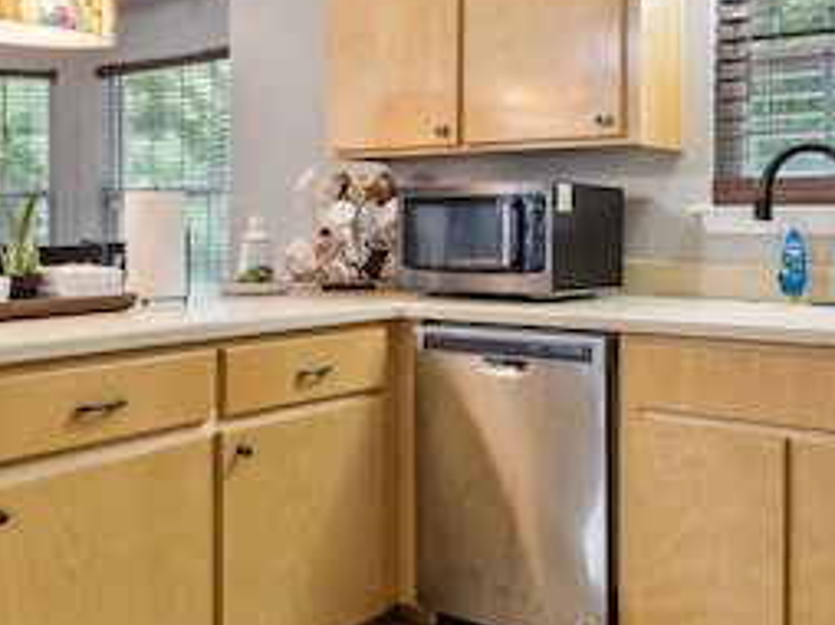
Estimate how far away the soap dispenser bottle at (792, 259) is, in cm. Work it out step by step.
Edges: (796, 225), (790, 300)
True span ≈ 19.5 cm
Apparent span = √((796 − 790)² + (300 − 225)²) = 75 px
Focal length ≈ 940 px
Distance = focal length × true span / apparent span = 940 × 19.5 / 75 = 244.4 cm
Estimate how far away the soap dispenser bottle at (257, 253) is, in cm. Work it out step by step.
Edges: (254, 215), (254, 283)
True span ≈ 21.7 cm
Apparent span = 283 − 215 = 68 px
Distance = focal length × true span / apparent span = 940 × 21.7 / 68 = 300.0 cm
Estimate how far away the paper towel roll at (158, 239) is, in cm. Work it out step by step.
Edges: (154, 189), (156, 302)
True span ≈ 28.5 cm
Apparent span = √((156 − 154)² + (302 − 189)²) = 113 px
Distance = focal length × true span / apparent span = 940 × 28.5 / 113 = 237.1 cm
